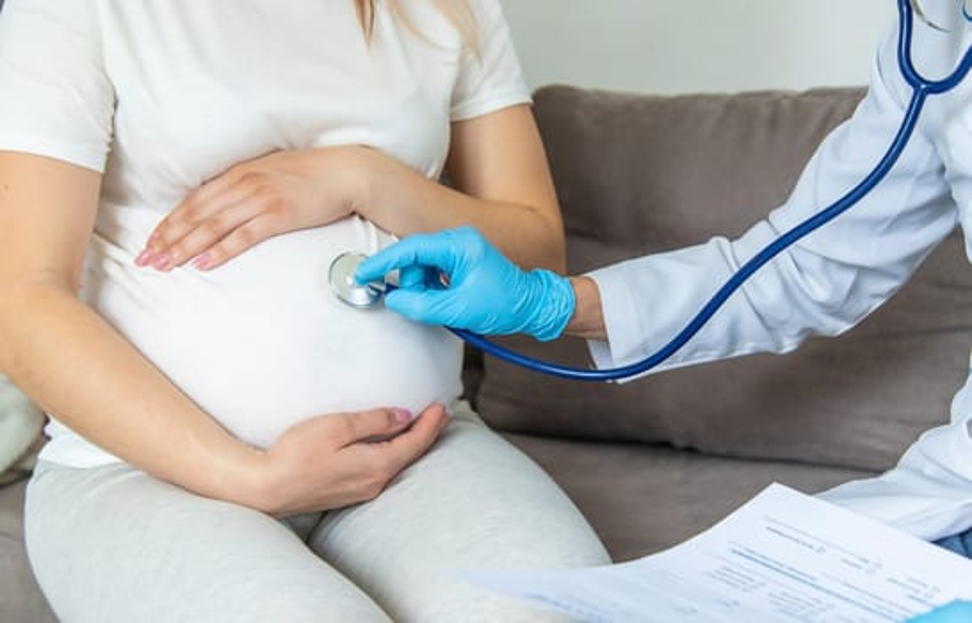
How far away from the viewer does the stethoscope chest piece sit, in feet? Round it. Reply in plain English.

The stethoscope chest piece appears at a camera distance of 5 ft.

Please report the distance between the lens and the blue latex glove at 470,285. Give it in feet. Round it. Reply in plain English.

The camera sees the blue latex glove at 470,285 at a depth of 5 ft.

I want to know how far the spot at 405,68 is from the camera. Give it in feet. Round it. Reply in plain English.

The spot at 405,68 sits 6 ft from the camera.

